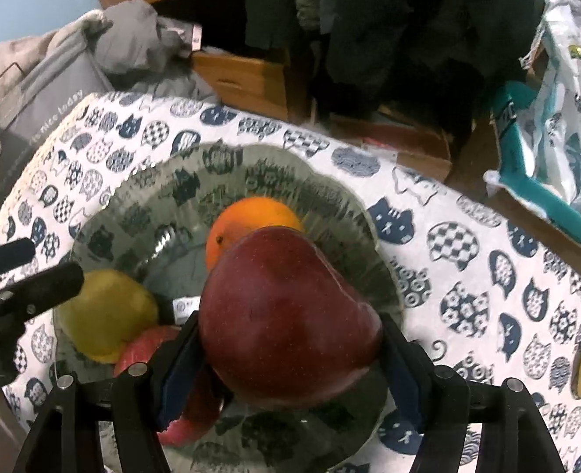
Q: From the camera's point of view, is the point at (466, 254) more than 400 millimetres away?
[A] No
[B] Yes
A: A
Q: distance camera the point at (300, 384)
[A] 44 millimetres
[B] 76 millimetres
A: B
Q: distance from camera to the point at (450, 315)?
[A] 150 millimetres
[B] 87 millimetres
[C] 257 millimetres
[D] 51 millimetres
A: A
Q: At what distance from the camera does the point at (354, 64) appear?
[A] 332 millimetres
[B] 705 millimetres
A: A
Q: Depth of the point at (303, 102) from the viewer?
[A] 686 millimetres
[B] 1255 millimetres
[C] 375 millimetres
A: A
Q: the depth at the point at (220, 164)?
[A] 382 millimetres
[B] 642 millimetres
[C] 227 millimetres
A: C
Q: Tell me if the point at (433, 344) is nearer to the camera than 300 millimetres.
[A] No
[B] Yes
A: B
Q: How far does the point at (450, 315) sit from the point at (433, 344)? A rough figure will do.
A: 22 millimetres
